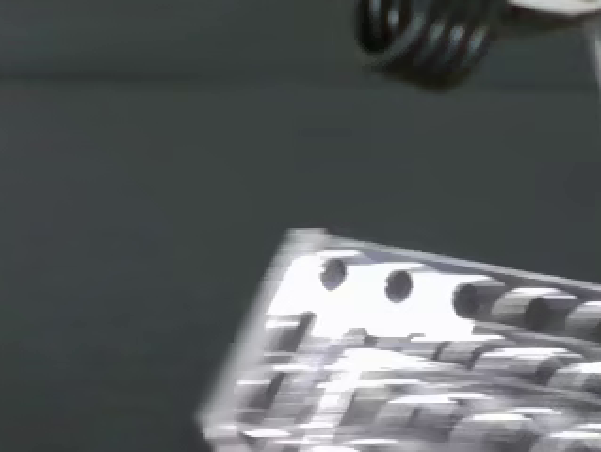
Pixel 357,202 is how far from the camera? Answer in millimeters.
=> 508
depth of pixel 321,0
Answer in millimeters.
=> 611
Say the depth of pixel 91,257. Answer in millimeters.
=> 520
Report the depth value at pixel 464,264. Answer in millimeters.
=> 463
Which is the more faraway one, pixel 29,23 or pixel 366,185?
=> pixel 29,23
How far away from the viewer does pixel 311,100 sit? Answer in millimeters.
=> 559
